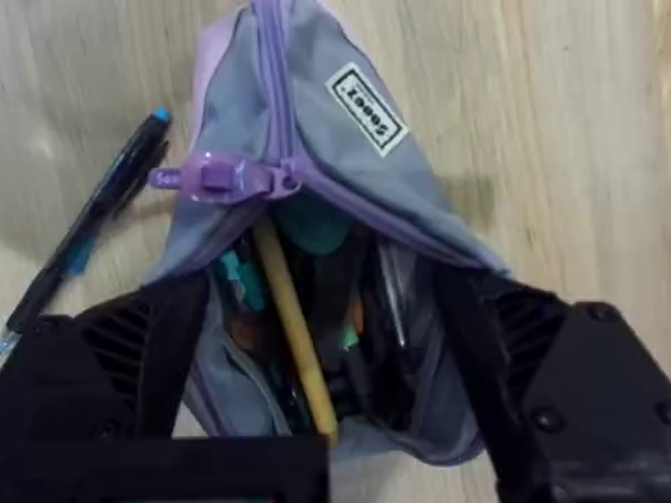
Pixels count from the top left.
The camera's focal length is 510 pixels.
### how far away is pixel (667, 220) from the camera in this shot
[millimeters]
approximately 288 mm

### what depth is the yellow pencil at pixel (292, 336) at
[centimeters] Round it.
approximately 23 cm

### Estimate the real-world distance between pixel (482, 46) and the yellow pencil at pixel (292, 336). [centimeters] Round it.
approximately 18 cm

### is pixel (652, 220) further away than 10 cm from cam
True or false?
true

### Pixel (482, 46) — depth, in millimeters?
approximately 268 mm

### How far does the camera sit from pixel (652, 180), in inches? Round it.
approximately 11 in

